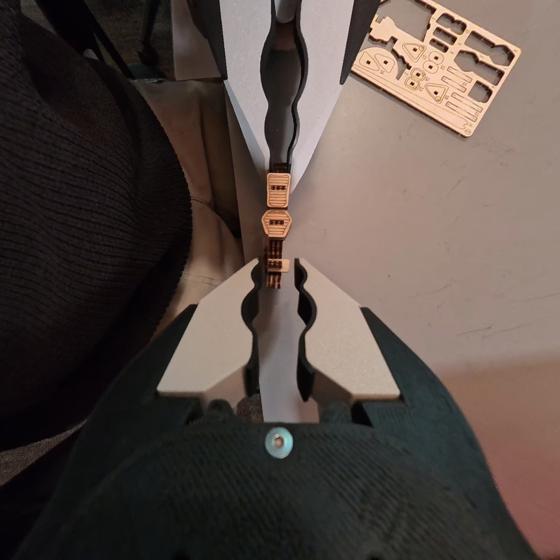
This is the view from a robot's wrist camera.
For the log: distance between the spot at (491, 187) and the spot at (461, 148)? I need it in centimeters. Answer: 4.1 centimeters
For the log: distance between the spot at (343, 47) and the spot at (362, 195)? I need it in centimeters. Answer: 9.4 centimeters
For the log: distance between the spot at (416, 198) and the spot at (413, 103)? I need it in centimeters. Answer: 8.0 centimeters
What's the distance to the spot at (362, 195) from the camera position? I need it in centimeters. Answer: 19.1 centimeters
